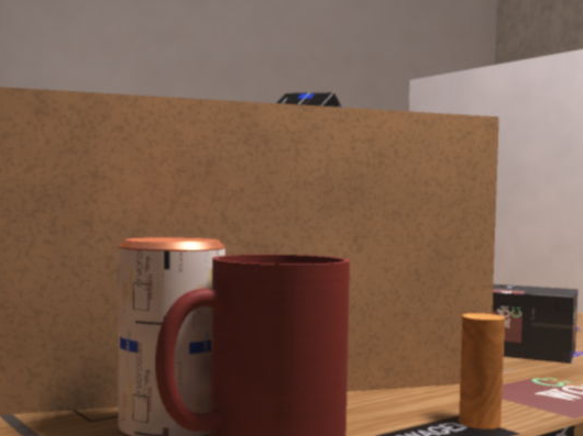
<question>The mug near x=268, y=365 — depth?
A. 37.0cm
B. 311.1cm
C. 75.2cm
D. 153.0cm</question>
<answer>A. 37.0cm</answer>
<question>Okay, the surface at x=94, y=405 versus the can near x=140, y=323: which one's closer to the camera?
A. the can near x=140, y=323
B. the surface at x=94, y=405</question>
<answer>A. the can near x=140, y=323</answer>
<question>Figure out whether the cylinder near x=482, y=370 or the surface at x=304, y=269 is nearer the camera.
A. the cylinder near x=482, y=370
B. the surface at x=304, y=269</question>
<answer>B. the surface at x=304, y=269</answer>
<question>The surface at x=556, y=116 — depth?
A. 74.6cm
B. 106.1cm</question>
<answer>B. 106.1cm</answer>
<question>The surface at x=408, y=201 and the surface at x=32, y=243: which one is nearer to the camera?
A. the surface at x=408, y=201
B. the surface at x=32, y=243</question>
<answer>B. the surface at x=32, y=243</answer>
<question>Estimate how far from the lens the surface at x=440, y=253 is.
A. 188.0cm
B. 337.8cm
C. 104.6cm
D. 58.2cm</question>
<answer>D. 58.2cm</answer>
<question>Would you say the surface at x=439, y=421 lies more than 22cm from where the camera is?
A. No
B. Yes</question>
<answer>B. Yes</answer>
